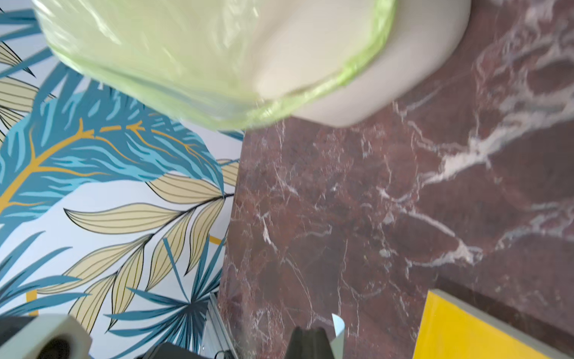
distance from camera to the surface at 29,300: 564 millimetres
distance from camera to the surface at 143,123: 624 millimetres
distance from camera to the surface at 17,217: 542 millimetres
